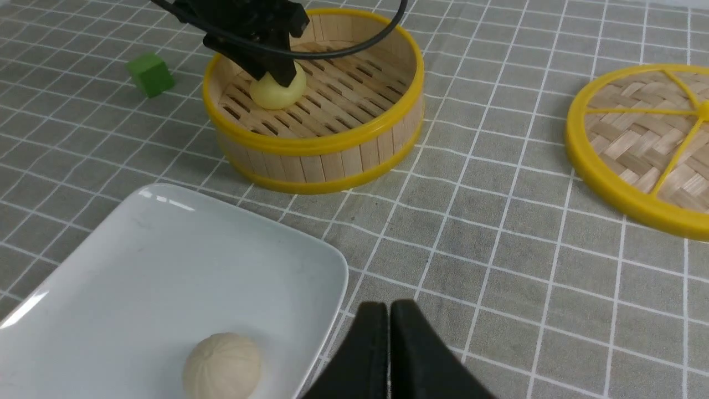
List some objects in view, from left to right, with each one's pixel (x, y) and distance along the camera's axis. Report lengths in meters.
1. green block: [148, 72]; 0.578 m
2. white plastic tray: [170, 269]; 0.434 m
3. bamboo steamer basket: [358, 116]; 0.503 m
4. bamboo steamer basket: [638, 137]; 0.454 m

